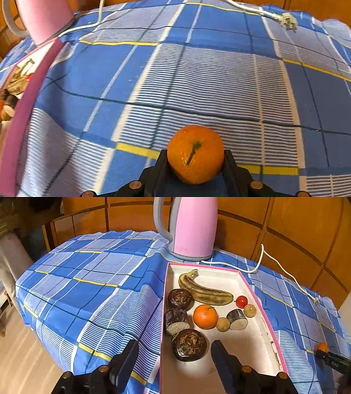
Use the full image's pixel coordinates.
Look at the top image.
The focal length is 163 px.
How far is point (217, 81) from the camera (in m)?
0.17
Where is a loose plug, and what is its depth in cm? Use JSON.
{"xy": [287, 19], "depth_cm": 24.2}
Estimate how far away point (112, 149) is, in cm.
12.9
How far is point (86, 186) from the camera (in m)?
0.11
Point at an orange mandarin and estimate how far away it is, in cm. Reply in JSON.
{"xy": [195, 154], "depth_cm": 9.6}
